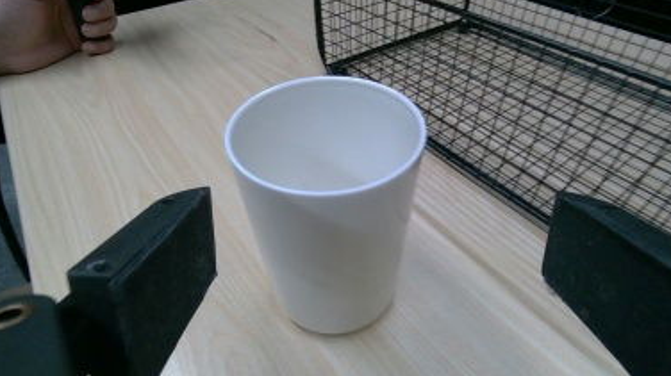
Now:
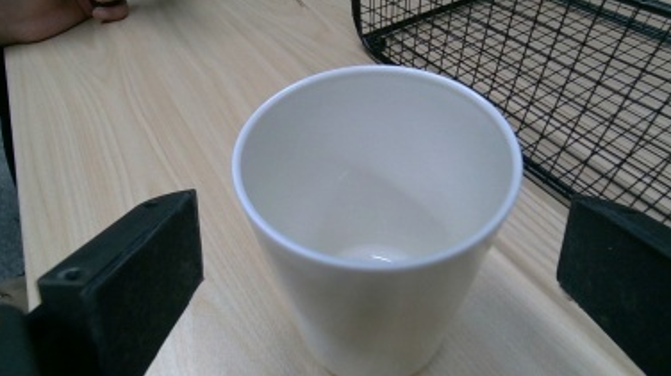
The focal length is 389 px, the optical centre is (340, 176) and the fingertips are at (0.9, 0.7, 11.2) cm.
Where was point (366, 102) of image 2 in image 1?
[324, 104]
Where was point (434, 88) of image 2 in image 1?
[375, 93]
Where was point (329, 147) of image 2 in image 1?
[296, 141]
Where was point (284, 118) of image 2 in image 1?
[261, 114]
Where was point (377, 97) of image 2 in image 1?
[332, 100]
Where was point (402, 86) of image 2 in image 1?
[350, 92]
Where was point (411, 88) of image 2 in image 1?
[357, 94]
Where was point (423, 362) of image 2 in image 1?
[376, 315]
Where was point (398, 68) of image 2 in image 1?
[348, 78]
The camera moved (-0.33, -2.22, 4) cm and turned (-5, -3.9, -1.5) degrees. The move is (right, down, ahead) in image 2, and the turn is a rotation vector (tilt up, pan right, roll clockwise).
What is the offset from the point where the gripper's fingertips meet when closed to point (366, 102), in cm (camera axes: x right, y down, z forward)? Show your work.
In image 1: (324, 104)
Lens distortion: small
Corrected for the turn = (324, 104) rotated by (5, 3.9, 1.5) degrees = (353, 68)
Parallax in y = 68 - 102 = -34 px
Pixels from centre = 68 - 176 = -108 px
Depth = (focal length * move down - pixels from centre * move ahead) / parallax = (389 * (-2.22) - (-108) * 4) / (-34) = (-863.58 - (-432)) / (-34) = -431.58 / (-34) = 12.7 cm
Right of the camera = (x - centre x) * depth / focal length = (366 - 340) * 12.7 / 389 = 0.8 cm
Down from the camera = (y - centre y) * depth / focal length = (102 - 176) * 12.7 / 389 = -2.4 cm
Offset = (right, down, depth) - fingertips = (0.8, -2.4, 12.7) - (0.9, 0.7, 11.2) = (-0.1, -3.1, 1.5) cm
Between the fingers? no
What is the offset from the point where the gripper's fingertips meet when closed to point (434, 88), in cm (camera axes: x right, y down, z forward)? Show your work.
In image 1: (375, 93)
Lens distortion: small
Corrected for the turn = (375, 93) rotated by (5, 3.9, 1.5) degrees = (406, 57)
Parallax in y = 57 - 88 = -31 px
Pixels from centre = 57 - 176 = -119 px
Depth = (focal length * move down - pixels from centre * move ahead) / parallax = (389 * (-2.22) - (-119) * 4) / (-31) = (-863.58 - (-476)) / (-31) = -387.58 / (-31) = 12.5 cm
Right of the camera = (x - centre x) * depth / focal length = (434 - 340) * 12.5 / 389 = 3.0 cm
Down from the camera = (y - centre y) * depth / focal length = (88 - 176) * 12.5 / 389 = -2.8 cm
Offset = (right, down, depth) - fingertips = (3.0, -2.8, 12.5) - (0.9, 0.7, 11.2) = (2.1, -3.5, 1.3) cm
Between the fingers? no
